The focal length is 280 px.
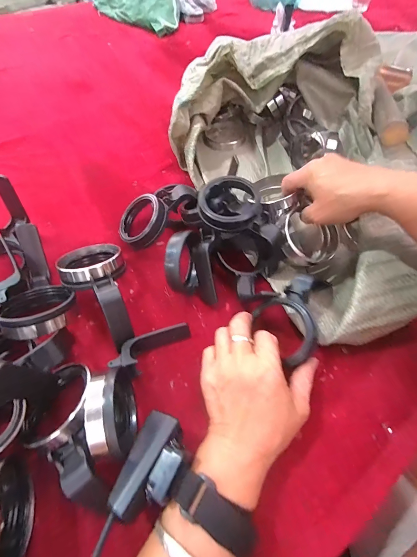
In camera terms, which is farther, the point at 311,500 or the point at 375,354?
the point at 375,354

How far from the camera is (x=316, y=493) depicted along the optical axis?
0.241m

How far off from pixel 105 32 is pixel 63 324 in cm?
85.7

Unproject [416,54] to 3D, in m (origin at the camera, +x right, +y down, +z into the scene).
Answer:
(0.397, -0.427, 0.529)

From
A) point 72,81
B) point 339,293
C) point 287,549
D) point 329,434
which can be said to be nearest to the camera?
point 287,549

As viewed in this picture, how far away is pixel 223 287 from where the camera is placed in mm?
344

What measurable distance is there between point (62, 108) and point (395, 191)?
619mm

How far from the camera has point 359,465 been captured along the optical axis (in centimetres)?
25.0

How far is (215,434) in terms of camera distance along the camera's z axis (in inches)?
9.06

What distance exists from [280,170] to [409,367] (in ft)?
1.050

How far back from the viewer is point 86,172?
44.8 centimetres

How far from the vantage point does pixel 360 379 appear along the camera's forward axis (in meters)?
0.296

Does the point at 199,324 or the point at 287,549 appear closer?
the point at 287,549

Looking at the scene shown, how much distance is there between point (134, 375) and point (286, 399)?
0.151 metres

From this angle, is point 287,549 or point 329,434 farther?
point 329,434

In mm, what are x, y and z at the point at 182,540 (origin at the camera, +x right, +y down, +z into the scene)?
(-17, 173, 183)

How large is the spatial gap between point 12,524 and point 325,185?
40.1 cm

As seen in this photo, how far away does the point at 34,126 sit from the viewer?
0.517m

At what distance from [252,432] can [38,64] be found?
86.7cm

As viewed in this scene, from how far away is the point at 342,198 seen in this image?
268 millimetres

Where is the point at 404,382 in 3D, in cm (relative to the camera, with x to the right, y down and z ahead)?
(21.0, 11.1, 29.7)

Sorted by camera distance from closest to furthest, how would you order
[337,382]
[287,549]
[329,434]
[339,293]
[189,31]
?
[287,549], [329,434], [337,382], [339,293], [189,31]

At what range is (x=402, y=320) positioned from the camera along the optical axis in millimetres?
285
